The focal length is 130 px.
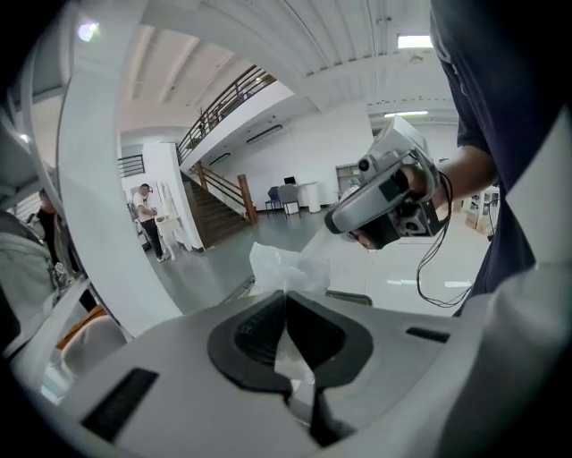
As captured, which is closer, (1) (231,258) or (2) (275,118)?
(1) (231,258)

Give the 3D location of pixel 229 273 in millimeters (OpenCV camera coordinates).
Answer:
(-646, 526, 1455)

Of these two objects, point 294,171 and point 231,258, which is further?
point 294,171

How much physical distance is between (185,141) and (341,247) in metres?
6.50

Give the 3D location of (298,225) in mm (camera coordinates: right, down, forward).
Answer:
(268, -43, 2548)

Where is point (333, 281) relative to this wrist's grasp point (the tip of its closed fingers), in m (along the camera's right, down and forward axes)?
(0.549, 0.554, 1.315)

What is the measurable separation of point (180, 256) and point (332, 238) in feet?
9.61

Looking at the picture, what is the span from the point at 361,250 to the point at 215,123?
4.94 metres

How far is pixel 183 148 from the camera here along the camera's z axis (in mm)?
4290

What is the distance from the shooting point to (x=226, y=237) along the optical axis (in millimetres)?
2715

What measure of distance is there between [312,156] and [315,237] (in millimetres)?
2316

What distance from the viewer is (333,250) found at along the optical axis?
79.76 inches

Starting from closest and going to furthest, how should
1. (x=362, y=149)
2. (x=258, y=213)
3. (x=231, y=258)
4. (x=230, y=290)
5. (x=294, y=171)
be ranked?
(x=230, y=290), (x=231, y=258), (x=362, y=149), (x=294, y=171), (x=258, y=213)

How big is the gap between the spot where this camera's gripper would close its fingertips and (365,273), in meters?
1.67

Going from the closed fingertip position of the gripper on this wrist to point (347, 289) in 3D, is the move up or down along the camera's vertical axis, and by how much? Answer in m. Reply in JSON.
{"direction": "down", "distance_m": 0.594}

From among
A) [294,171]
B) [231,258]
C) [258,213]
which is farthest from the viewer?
[258,213]

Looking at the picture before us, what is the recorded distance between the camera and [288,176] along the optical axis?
12.062ft

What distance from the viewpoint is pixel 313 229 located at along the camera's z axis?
2242 mm

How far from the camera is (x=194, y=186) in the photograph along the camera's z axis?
383.7 cm

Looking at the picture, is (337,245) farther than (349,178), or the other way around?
(349,178)

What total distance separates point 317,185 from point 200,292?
3.31 meters

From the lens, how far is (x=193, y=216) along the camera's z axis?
2107 millimetres

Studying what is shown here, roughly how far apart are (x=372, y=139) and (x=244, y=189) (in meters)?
3.19

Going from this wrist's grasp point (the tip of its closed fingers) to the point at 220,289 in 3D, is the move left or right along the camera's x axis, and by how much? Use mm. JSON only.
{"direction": "left", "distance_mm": 655}

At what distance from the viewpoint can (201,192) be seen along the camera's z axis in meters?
3.73

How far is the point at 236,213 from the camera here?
357.0cm

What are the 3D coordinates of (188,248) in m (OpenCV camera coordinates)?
(-1.957, 0.408, 2.369)
